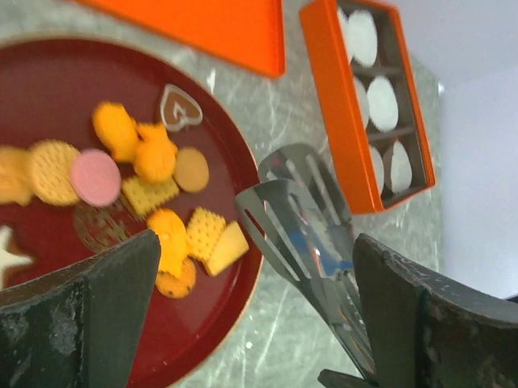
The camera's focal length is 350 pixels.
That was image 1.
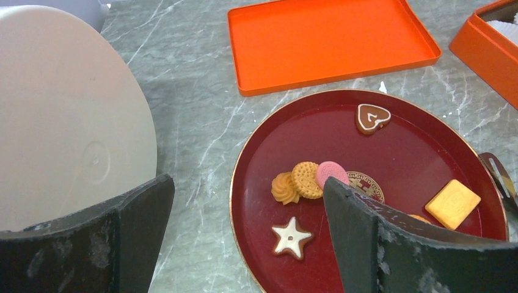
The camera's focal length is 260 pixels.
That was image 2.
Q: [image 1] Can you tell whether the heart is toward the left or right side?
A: left
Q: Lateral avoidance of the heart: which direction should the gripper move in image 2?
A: left
